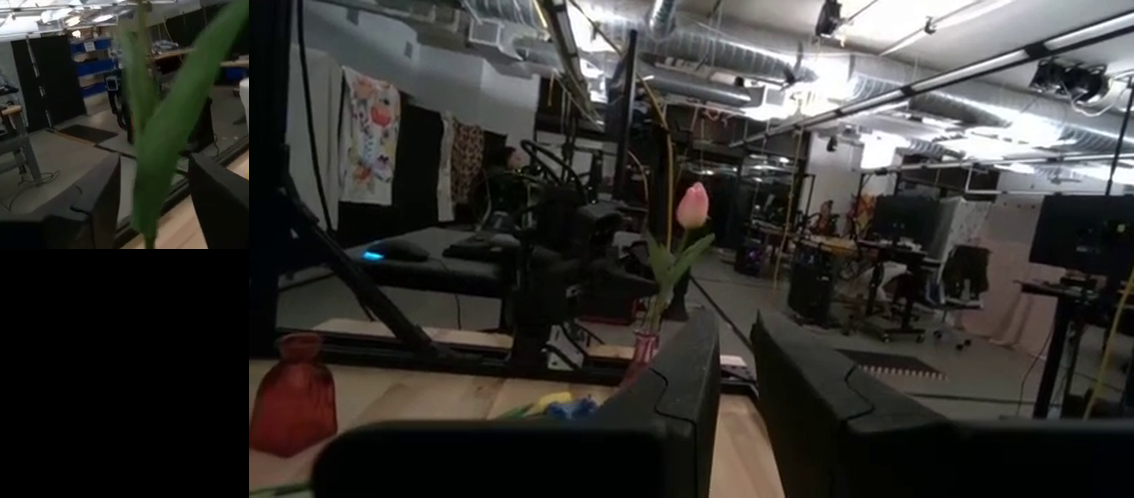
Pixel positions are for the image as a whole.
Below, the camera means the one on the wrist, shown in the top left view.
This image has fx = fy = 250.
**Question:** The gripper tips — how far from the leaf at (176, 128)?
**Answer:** about 3.0 cm

